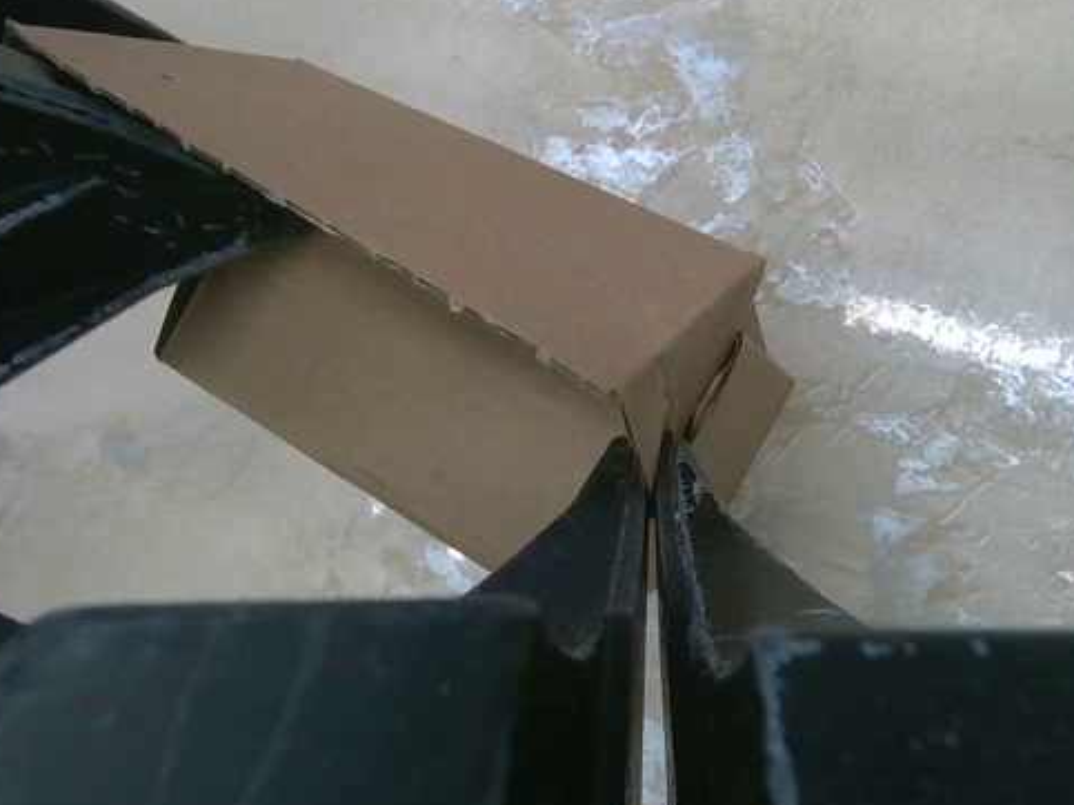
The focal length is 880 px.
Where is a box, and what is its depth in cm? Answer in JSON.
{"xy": [408, 356], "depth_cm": 16.6}
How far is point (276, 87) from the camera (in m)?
0.16
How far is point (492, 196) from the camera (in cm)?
14.4
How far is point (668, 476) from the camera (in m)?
0.12
